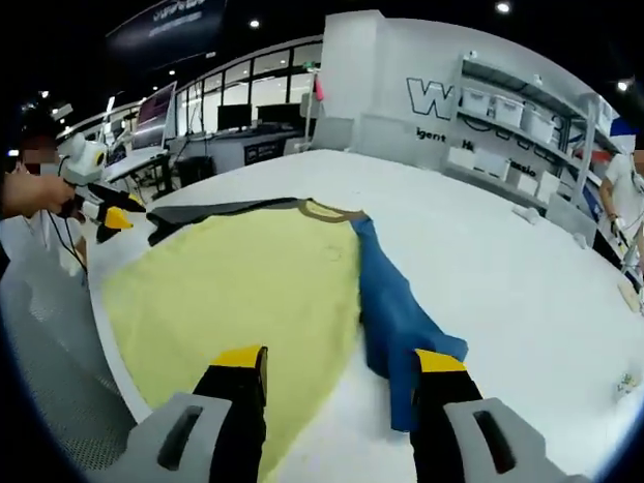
How far from the camera would you say pixel column 425, row 300 is? Measure in inches. Round it. Answer: Close to 10 inches.
Give the depth of pixel column 241, row 210 relative to the camera. Measure in inches. Round it. Answer: Around 17 inches.
how much farther is pixel column 209, row 119 compared to pixel column 507, row 299
Measure in inches. Round it. Answer: 162 inches more distance.
From this vantage point, how far off is pixel column 374, row 212? Measure in inches. Round it. Answer: The depth is 18 inches.
distance camera pixel column 362, row 379
Measure in inches. Round it. Answer: Roughly 6 inches from the viewpoint.
Depth to pixel column 231, row 174, please. Measure in inches. Round it. Answer: It's roughly 27 inches from the lens.
